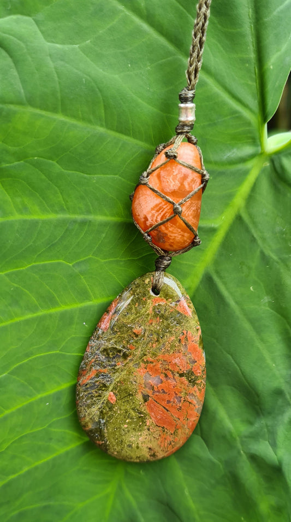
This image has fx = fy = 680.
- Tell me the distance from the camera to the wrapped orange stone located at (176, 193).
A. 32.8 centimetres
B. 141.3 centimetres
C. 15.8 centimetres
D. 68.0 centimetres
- C
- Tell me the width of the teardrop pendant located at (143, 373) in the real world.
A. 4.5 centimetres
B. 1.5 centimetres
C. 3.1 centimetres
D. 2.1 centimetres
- C
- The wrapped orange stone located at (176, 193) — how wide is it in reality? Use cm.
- 1.6 centimetres
